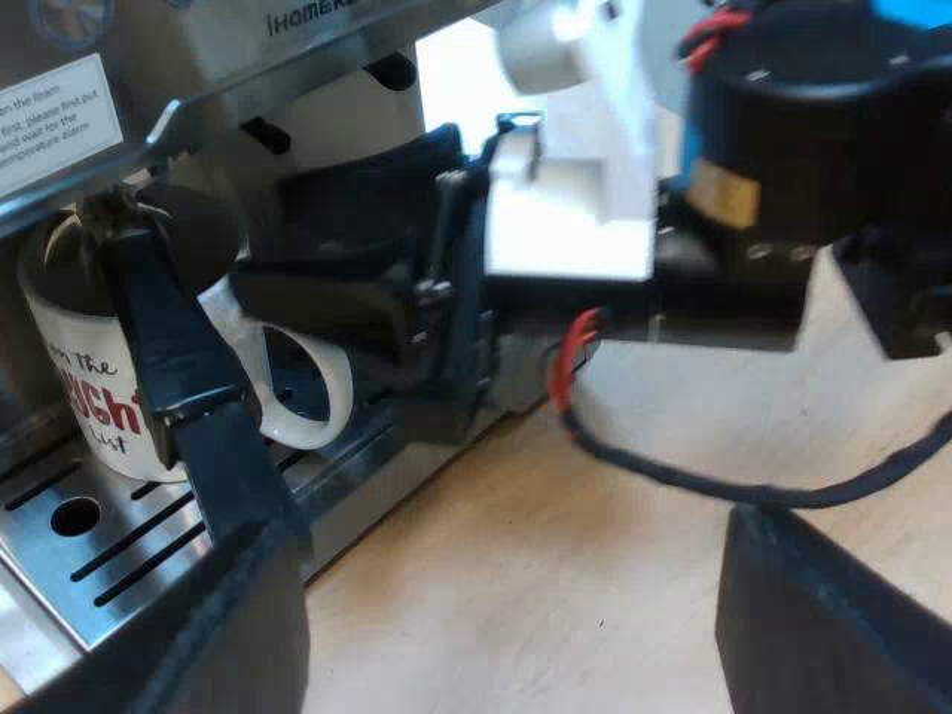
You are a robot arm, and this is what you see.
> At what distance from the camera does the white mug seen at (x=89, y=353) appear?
Its depth is about 0.32 m.
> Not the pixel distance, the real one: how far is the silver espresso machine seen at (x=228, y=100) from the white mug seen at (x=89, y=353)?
Approximately 0.12 m.
